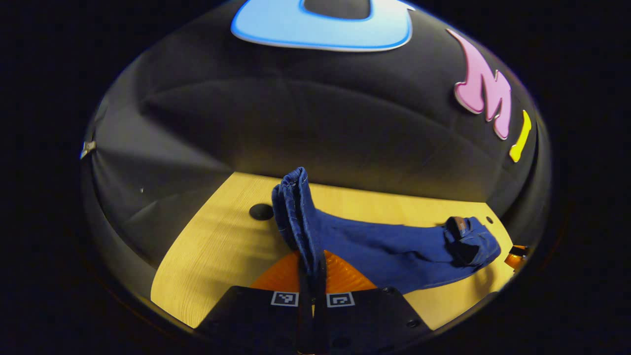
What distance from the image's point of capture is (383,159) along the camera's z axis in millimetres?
324

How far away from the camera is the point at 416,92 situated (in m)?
0.188

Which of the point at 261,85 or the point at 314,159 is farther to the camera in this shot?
the point at 314,159

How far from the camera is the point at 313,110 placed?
0.240 meters

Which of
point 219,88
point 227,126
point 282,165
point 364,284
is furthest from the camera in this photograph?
point 282,165

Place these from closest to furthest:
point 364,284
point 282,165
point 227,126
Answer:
point 364,284, point 227,126, point 282,165

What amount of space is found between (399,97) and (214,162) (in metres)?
0.437

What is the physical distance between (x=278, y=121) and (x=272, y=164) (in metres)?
0.131

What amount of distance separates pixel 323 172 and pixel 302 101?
195 mm

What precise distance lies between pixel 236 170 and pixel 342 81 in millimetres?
344

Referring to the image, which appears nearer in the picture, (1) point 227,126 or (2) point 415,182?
(1) point 227,126

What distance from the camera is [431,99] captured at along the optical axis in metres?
0.190

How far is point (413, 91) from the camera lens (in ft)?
0.616

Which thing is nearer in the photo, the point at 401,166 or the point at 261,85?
the point at 261,85

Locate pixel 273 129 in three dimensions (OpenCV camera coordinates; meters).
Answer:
(-0.083, -0.107, 0.273)

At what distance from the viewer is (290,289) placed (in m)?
0.074

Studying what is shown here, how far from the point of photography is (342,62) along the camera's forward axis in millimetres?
164

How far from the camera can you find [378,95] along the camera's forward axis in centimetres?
20.6

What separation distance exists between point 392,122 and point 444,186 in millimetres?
326

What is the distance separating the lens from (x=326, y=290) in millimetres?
74

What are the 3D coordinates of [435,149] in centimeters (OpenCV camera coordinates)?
(25.9, -7.9, 28.0)

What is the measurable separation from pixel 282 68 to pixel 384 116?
0.187m

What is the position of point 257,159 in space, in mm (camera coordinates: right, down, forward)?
(-140, -56, 344)
